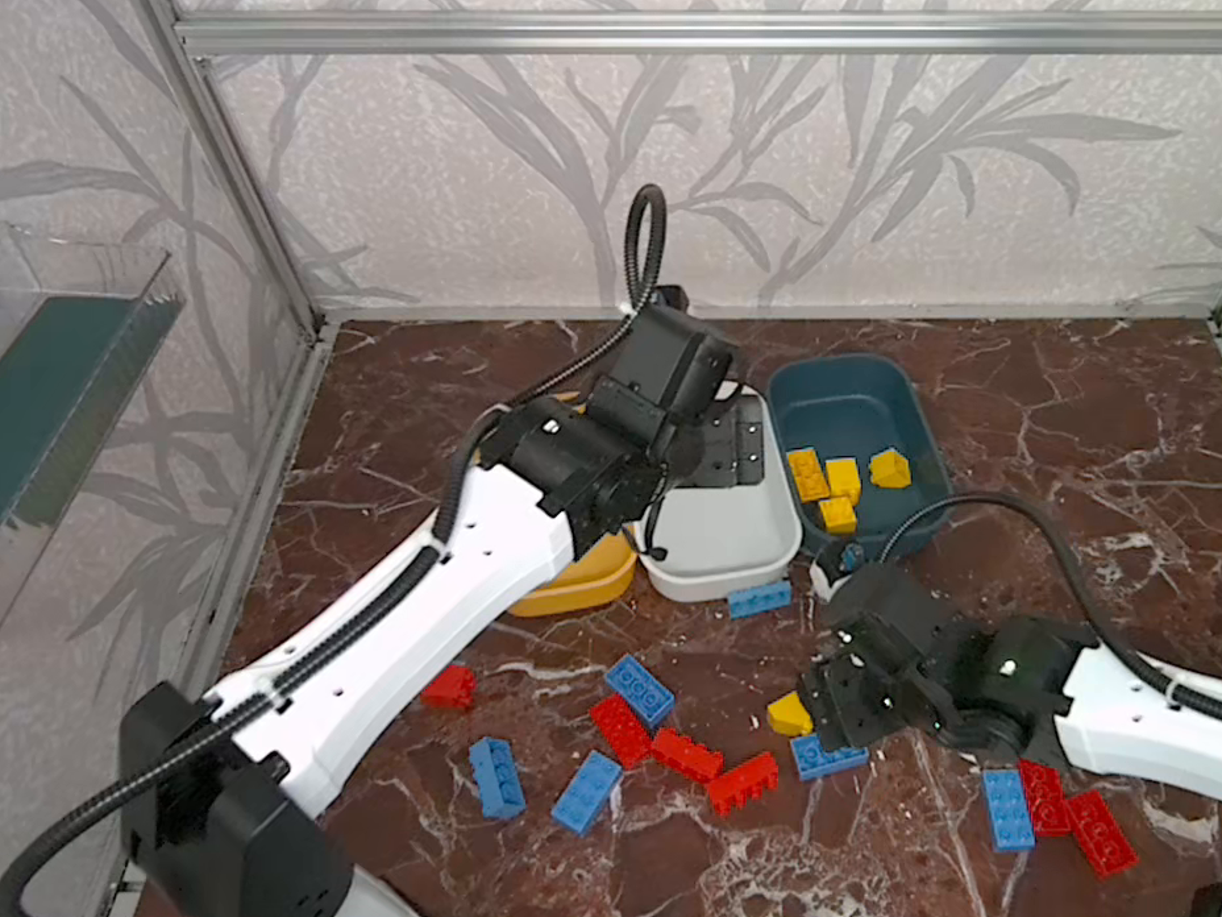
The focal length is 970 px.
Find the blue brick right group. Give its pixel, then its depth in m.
(1008, 804), 0.839 m
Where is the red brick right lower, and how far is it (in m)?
(1105, 845), 0.813 m
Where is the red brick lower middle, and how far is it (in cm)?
(742, 787), 83.9 cm
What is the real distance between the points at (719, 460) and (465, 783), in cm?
40.9
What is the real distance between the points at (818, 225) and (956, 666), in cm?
67.5
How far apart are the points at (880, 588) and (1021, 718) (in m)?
0.12
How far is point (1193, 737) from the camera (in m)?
0.50
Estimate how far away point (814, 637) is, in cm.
95.6
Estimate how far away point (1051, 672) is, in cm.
56.7
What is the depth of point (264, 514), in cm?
107.1
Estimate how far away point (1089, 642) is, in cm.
57.1
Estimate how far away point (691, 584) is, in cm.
93.5
